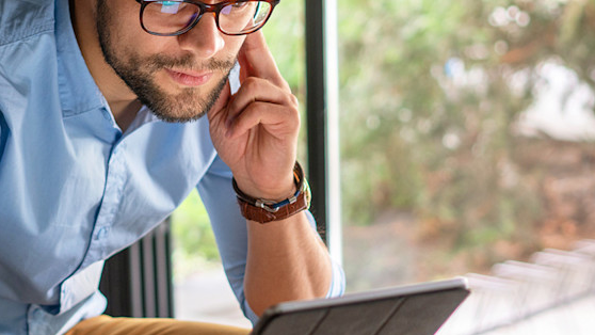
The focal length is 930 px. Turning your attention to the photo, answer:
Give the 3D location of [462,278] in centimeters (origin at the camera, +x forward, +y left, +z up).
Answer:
(101, -18, -12)

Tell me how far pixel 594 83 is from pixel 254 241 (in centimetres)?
217

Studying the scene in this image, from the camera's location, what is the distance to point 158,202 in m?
1.55

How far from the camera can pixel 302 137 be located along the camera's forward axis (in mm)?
2572

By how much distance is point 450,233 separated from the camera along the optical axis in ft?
13.2

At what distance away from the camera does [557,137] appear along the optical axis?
3.63 metres

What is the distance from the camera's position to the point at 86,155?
1410 millimetres

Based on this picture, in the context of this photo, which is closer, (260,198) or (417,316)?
(417,316)

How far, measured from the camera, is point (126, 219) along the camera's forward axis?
1.53 meters

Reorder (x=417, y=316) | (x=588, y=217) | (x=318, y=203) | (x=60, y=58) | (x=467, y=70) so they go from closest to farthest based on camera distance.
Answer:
(x=417, y=316)
(x=60, y=58)
(x=318, y=203)
(x=588, y=217)
(x=467, y=70)

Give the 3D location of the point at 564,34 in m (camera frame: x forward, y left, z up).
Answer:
(3.52, -1.01, 0.50)

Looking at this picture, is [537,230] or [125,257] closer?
[125,257]

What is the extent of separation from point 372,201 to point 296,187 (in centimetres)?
261

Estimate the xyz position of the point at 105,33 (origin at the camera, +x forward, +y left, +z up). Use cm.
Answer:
(132, 27, 19)

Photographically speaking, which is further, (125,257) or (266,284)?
(125,257)

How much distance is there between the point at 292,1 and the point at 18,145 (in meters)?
1.74

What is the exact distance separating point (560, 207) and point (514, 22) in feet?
2.62

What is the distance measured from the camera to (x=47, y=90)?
1.33 metres

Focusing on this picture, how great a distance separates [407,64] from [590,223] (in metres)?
1.25

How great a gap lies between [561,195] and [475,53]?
30.6 inches

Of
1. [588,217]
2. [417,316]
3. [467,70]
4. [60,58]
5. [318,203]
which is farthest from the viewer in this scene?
[467,70]

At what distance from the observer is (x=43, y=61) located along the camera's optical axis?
1318mm

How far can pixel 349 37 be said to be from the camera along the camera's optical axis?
419 cm
